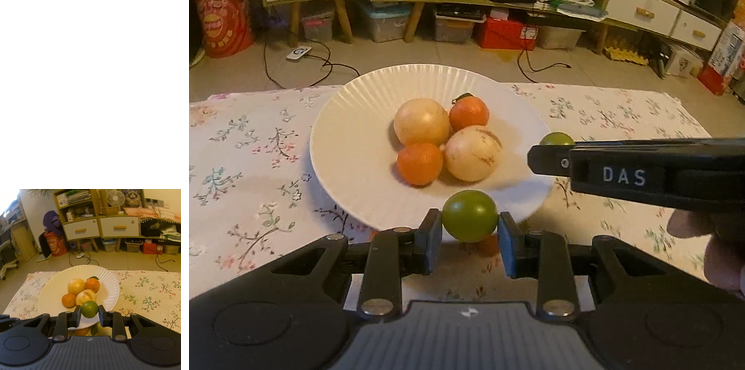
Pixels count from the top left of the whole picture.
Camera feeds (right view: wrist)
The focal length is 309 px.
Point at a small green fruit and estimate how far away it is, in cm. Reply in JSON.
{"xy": [470, 220], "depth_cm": 14.5}
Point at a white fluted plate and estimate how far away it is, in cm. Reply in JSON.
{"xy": [346, 145], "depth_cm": 24.4}
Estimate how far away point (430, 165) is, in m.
0.239
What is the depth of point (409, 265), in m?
0.103
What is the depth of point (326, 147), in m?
0.227
